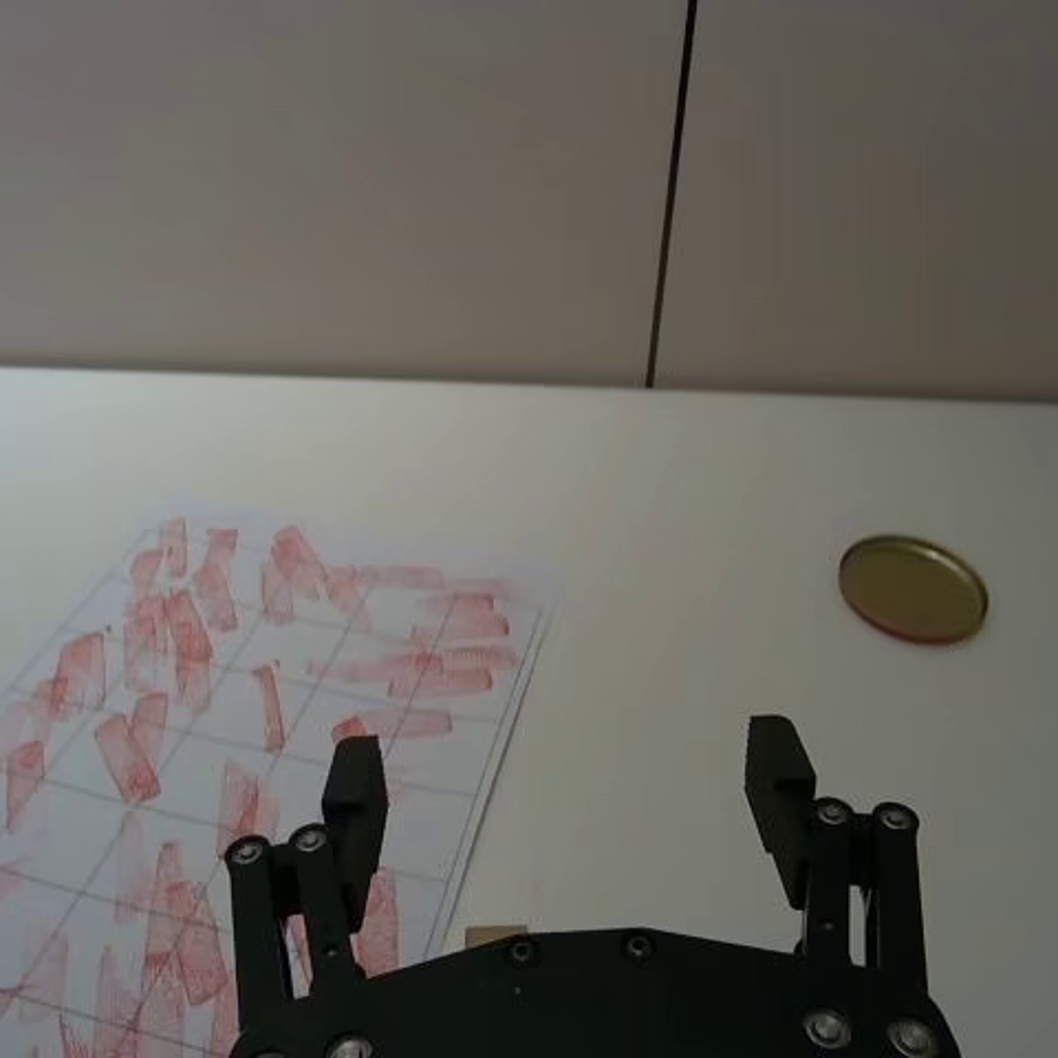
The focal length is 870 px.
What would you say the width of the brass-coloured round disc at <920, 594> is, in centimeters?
6.5 cm wide.

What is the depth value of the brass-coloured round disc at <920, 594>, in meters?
It's about 0.386 m away.

